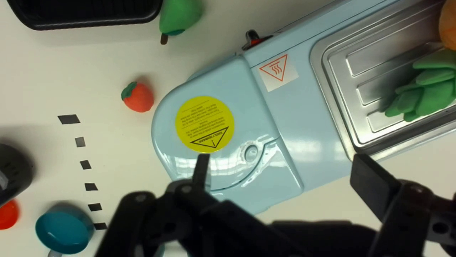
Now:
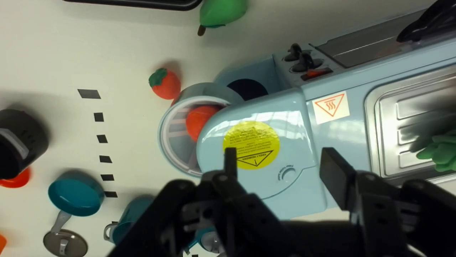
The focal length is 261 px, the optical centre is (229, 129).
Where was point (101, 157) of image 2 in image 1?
[86, 185]
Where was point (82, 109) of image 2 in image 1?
[63, 136]
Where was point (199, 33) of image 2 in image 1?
[162, 42]
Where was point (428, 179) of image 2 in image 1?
[406, 139]
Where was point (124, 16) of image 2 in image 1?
[93, 40]
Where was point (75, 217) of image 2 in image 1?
[65, 255]
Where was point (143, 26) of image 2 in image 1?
[112, 46]
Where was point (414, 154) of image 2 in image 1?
[383, 113]
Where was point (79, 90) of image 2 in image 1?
[59, 117]
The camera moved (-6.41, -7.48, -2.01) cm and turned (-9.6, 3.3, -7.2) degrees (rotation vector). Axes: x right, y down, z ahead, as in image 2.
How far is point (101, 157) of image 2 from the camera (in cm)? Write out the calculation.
Match in image 1: (86, 185)
Lens distortion: small
Corrected for the turn = (86, 185) rotated by (9.6, -3.3, 7.2) degrees = (65, 122)
Shift in x = 65 - 101 = -36 px
Pixels from centre = 65 - 229 = -164 px
Depth = (focal length * move right - pixels from centre * move ahead) / shift = (261 * (-6.41) - (-164) * (-2.01)) / (-36) = (-1673.01 - 329.64) / (-36) = -2002.65 / (-36) = 55.6 cm
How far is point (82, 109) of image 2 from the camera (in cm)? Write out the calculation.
Match in image 1: (63, 136)
Lens distortion: small
Corrected for the turn = (63, 136) rotated by (9.6, -3.3, 7.2) degrees = (41, 68)
Shift in x = 41 - 82 = -41 px
Pixels from centre = 41 - 229 = -188 px
Depth = (focal length * move right - pixels from centre * move ahead) / shift = (261 * (-6.41) - (-188) * (-2.01)) / (-41) = (-1673.01 - 377.88) / (-41) = -2050.89 / (-41) = 50.0 cm
